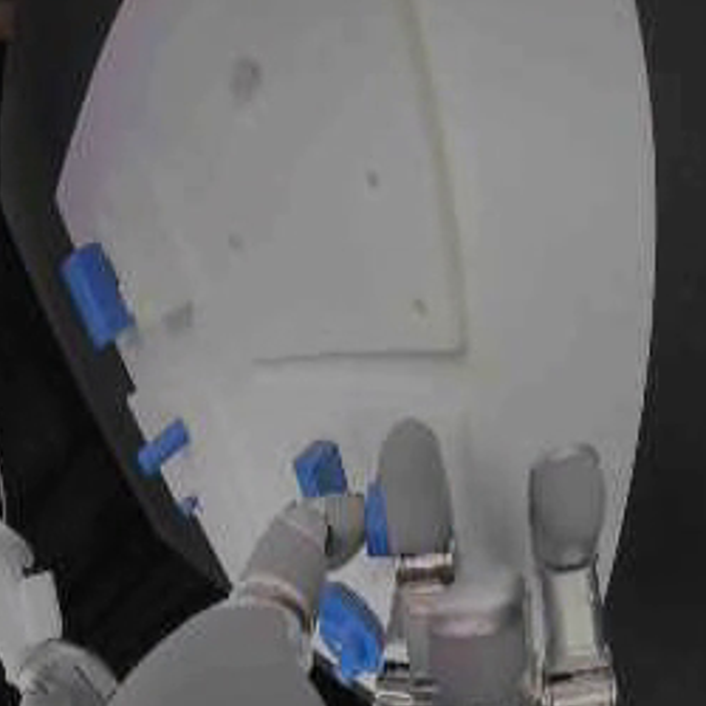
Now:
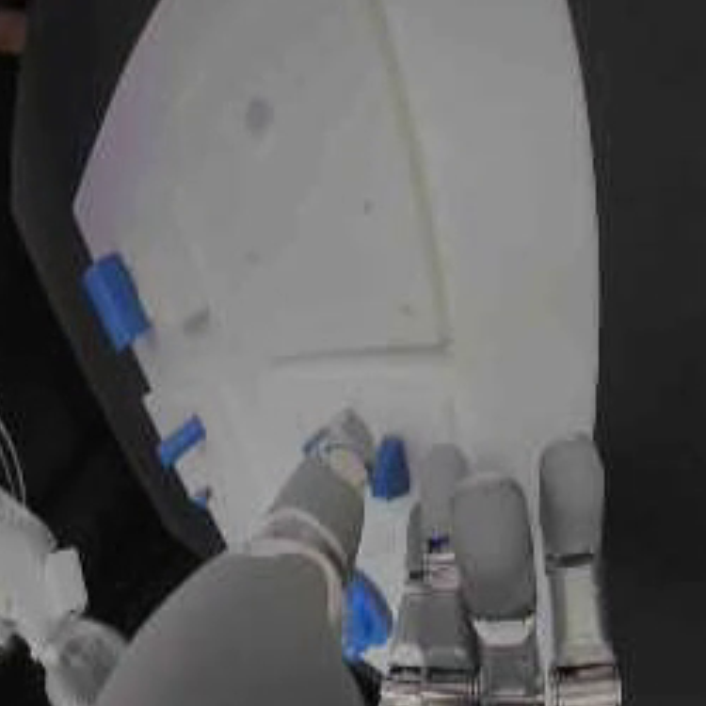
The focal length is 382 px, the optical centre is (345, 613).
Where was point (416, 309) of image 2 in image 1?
[429, 305]
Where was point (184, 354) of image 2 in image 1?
[168, 352]
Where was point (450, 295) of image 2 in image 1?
[469, 290]
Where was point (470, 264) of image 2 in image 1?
[494, 255]
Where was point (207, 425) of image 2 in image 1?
[192, 429]
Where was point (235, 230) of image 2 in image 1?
[221, 214]
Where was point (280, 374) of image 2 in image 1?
[270, 376]
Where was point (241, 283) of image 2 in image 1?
[227, 275]
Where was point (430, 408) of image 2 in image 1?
[440, 421]
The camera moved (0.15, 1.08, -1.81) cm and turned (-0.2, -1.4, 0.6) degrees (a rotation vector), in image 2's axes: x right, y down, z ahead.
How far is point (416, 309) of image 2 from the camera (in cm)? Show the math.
Match in image 1: (429, 305)
Lens distortion: too large to triangulate
Estimated depth ≈ 10.6 cm
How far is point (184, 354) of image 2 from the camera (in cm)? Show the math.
Match in image 1: (168, 352)
Lens distortion: too large to triangulate
Estimated depth ≈ 24.2 cm
